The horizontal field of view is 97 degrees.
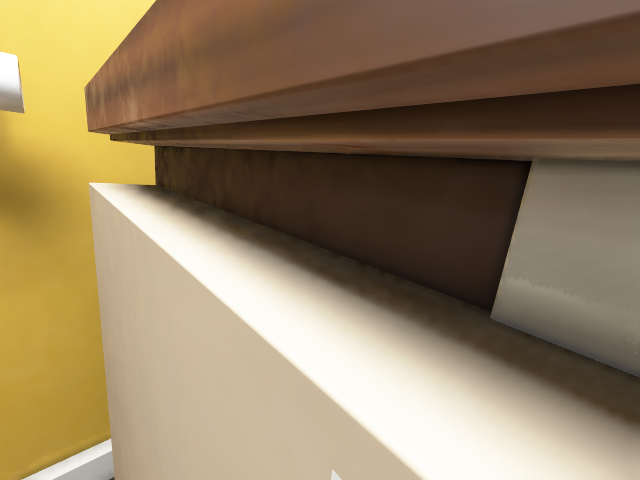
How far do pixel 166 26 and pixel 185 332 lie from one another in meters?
0.179

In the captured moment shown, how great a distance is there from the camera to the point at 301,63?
87mm

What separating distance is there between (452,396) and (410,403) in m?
0.014

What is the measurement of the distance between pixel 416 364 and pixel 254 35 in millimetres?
127

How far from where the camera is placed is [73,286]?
2.054 ft

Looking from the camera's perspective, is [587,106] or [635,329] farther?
[635,329]

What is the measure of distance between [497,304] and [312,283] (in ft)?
0.279

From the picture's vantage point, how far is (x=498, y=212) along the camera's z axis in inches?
5.14

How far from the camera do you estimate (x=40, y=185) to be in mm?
553

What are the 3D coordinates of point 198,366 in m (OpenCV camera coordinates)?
(-0.064, 0.067, 0.150)

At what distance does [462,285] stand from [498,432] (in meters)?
0.086

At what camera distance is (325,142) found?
13.7cm

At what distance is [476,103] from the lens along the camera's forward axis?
0.080 metres

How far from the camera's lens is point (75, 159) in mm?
578

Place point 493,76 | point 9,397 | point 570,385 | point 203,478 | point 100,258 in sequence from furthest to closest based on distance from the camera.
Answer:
point 9,397 > point 100,258 > point 203,478 > point 570,385 > point 493,76

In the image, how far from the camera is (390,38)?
6.5 centimetres

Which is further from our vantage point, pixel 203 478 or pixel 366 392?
pixel 203 478

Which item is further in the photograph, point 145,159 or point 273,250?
point 145,159

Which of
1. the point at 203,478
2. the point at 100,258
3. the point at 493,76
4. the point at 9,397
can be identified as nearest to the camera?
the point at 493,76

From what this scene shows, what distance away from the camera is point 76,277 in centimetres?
62.6

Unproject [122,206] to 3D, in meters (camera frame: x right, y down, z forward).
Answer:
(-0.204, -0.035, 0.293)

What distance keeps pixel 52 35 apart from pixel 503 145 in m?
0.772

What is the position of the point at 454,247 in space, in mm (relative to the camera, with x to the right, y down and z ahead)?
(69, 4, 146)
